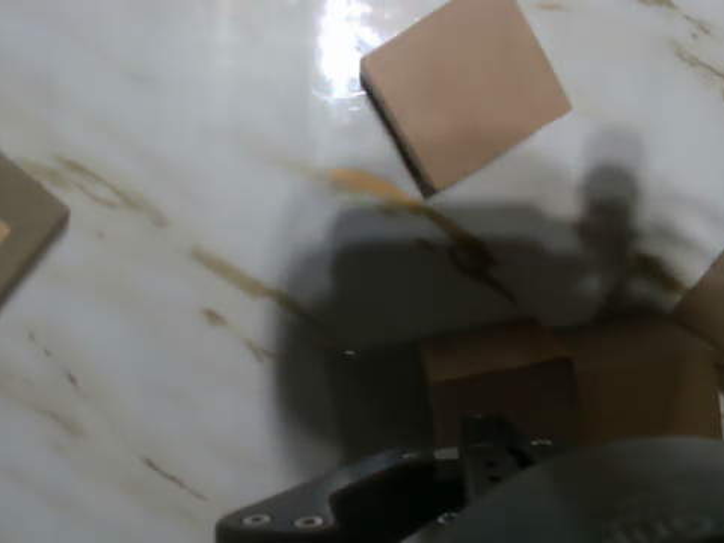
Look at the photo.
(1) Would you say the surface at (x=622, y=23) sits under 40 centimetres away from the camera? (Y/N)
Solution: Y
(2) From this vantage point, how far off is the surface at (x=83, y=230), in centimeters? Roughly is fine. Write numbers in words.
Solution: Thirty-two centimetres
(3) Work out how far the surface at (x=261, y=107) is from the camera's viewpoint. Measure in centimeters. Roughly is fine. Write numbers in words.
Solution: Thirty-one centimetres
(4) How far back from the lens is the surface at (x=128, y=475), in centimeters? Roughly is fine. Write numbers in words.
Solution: Thirty-five centimetres
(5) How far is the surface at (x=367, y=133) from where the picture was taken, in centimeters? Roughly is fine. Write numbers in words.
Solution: Thirty-one centimetres
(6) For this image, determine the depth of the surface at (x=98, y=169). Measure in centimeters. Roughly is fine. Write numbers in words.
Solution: Thirty-two centimetres
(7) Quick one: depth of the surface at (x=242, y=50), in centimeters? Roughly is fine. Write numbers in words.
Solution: Thirty-one centimetres
